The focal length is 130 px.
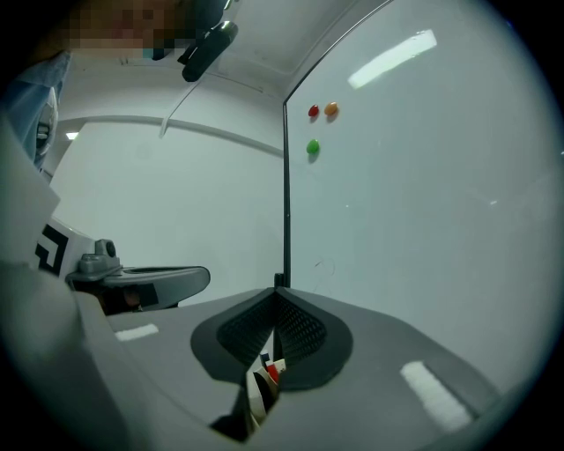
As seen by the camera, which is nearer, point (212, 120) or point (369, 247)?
point (369, 247)

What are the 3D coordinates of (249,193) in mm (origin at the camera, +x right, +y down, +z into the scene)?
(-230, -222, 923)

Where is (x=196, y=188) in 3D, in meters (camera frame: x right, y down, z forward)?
(-0.547, -0.226, 0.748)

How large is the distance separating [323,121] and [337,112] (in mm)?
32

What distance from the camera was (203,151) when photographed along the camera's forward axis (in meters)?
0.819

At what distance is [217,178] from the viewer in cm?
83.1

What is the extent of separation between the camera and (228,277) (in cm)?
71.7

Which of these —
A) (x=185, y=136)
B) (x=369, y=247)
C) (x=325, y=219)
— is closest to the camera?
(x=369, y=247)

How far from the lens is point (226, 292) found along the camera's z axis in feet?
2.263

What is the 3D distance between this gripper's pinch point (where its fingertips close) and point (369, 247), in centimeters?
10.5

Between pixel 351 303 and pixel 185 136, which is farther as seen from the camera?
pixel 185 136

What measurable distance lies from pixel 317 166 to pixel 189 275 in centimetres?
23.2

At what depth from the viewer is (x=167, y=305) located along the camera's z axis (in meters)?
0.084

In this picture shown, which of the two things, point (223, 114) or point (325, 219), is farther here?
point (223, 114)

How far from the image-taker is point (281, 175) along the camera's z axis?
1107 mm

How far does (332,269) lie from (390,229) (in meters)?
0.086

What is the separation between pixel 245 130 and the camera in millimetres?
977

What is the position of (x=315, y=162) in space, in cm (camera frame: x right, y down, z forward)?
(5.7, -10.8, 21.6)

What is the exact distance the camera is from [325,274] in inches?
6.68

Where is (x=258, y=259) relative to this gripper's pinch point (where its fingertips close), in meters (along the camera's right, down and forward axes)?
(-0.144, 0.173, 0.726)

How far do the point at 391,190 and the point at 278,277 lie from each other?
22.5 cm

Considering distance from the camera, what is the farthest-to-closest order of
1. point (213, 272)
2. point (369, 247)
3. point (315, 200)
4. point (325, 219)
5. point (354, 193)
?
point (213, 272), point (315, 200), point (325, 219), point (354, 193), point (369, 247)

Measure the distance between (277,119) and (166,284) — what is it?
161.6 centimetres

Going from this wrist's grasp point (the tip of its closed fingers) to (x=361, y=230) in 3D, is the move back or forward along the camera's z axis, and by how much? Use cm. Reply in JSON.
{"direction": "forward", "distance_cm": 2.9}

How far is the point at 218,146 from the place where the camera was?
0.890 m

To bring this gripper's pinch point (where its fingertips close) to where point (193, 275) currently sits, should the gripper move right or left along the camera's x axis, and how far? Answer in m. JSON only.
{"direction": "left", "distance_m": 0.080}

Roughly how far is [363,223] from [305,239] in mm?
99
